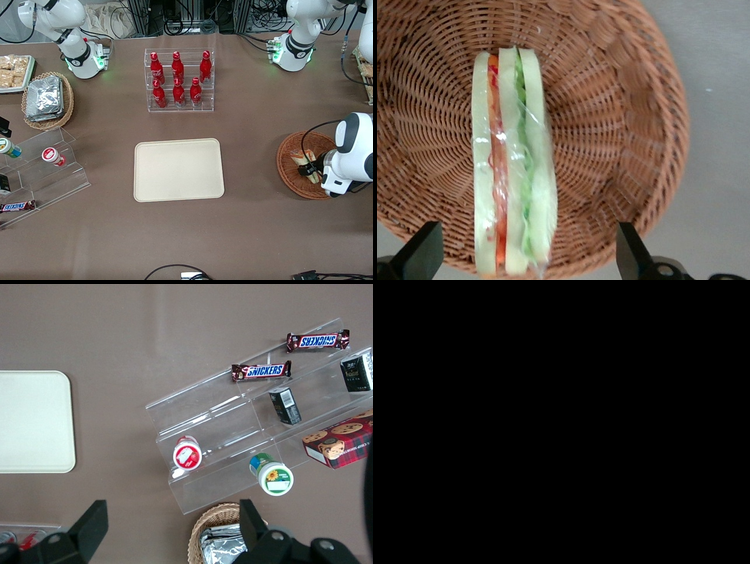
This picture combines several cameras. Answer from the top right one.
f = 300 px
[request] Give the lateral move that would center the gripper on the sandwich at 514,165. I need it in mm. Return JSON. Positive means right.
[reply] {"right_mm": -14}
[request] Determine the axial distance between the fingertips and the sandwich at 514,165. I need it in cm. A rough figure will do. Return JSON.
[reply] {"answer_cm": 3}
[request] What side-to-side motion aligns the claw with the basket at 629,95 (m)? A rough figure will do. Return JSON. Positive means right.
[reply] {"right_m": 0.07}
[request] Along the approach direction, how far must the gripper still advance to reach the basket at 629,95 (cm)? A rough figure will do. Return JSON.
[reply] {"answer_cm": 8}
